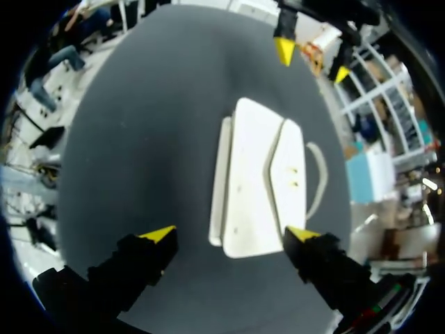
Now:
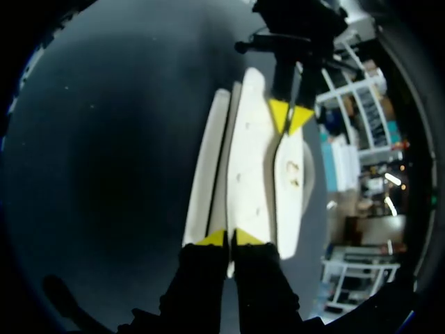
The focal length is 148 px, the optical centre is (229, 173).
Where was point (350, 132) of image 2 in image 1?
[384, 138]
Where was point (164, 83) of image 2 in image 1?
[197, 121]
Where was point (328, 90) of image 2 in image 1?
[359, 95]
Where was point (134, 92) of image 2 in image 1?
[177, 129]
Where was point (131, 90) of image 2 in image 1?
[174, 127]
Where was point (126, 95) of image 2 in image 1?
[171, 131]
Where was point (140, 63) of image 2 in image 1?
[177, 105]
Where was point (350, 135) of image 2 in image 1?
[385, 141]
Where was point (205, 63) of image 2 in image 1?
[227, 99]
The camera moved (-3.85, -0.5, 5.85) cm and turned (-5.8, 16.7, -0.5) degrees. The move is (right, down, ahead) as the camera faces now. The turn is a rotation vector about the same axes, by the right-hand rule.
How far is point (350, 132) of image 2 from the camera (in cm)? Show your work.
In image 1: (384, 138)
Lens distortion: too large to triangulate
Depth by eye ≈ 182.9 cm
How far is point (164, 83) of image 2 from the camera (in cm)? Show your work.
In image 1: (197, 121)
Lens distortion: too large to triangulate
Depth by eye ≈ 13.2 cm
